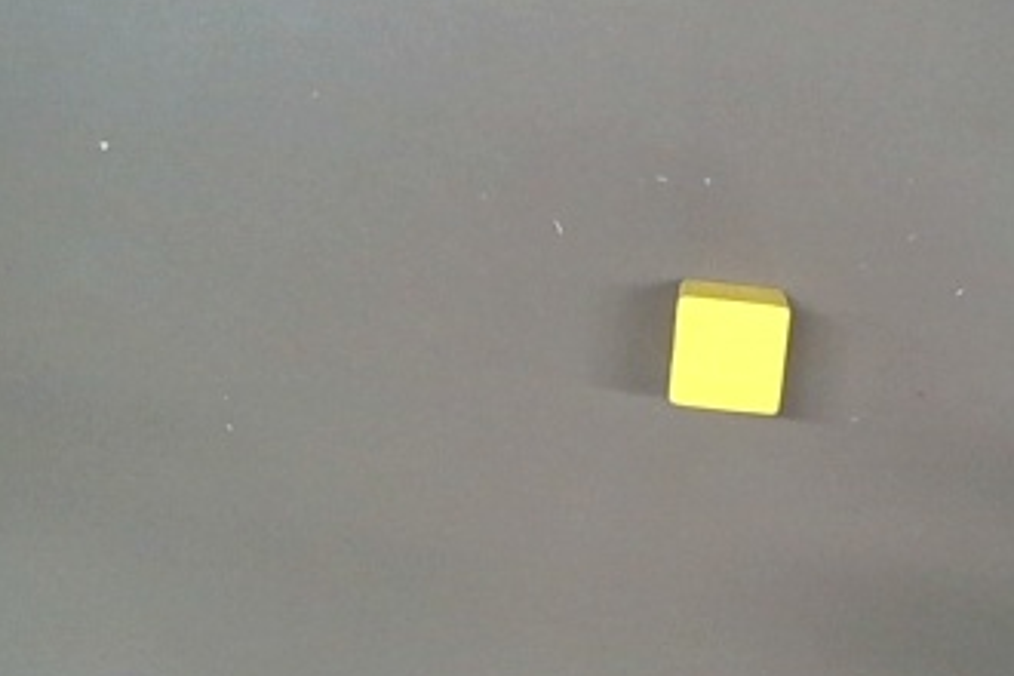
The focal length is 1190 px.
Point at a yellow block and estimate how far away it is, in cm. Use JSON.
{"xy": [726, 364], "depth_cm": 52.9}
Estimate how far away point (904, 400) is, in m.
0.58
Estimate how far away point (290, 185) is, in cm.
56.6
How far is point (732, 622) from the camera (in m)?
0.61
